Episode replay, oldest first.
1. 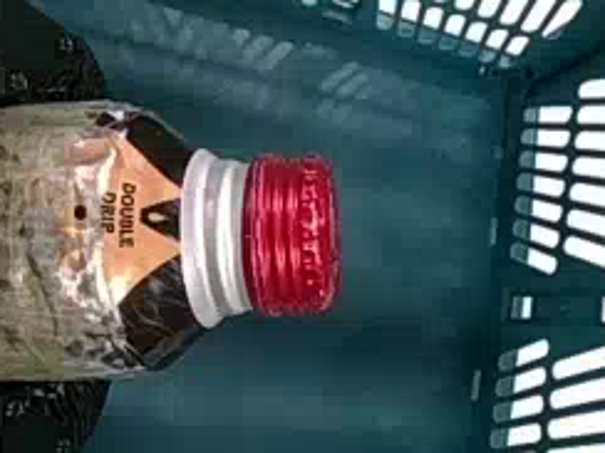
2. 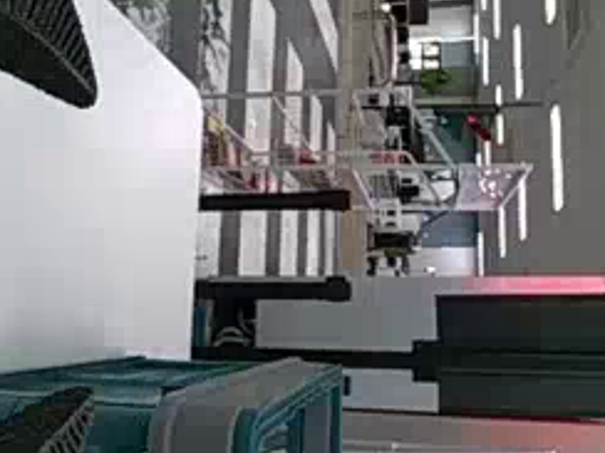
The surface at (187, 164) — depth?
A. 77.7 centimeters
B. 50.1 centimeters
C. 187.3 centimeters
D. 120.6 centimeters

A.

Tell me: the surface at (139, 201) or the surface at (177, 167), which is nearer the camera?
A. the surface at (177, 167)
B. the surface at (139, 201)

B.

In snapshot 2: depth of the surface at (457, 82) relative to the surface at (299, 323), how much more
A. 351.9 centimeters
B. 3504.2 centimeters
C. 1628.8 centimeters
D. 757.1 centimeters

A.

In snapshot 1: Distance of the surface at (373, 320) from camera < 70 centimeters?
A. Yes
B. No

A.

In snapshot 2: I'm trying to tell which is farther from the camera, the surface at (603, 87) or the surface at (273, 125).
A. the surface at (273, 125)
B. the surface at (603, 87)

B.

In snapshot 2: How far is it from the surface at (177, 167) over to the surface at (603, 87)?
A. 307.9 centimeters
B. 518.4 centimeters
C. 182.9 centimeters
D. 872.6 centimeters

B.

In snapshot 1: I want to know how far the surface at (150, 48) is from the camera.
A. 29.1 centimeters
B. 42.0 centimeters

A.

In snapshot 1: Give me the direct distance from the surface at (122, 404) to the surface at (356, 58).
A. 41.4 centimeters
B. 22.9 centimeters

B.

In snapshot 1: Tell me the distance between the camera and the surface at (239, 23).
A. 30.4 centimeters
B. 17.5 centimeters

A.

